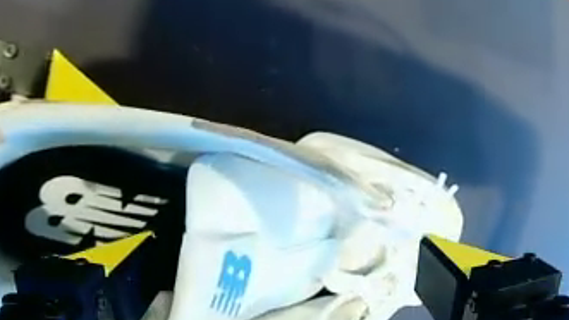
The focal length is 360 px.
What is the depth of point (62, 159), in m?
0.12
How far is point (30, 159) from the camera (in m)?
0.11
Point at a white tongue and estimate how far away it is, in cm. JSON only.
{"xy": [236, 193], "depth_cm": 10.9}
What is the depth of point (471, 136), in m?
0.32
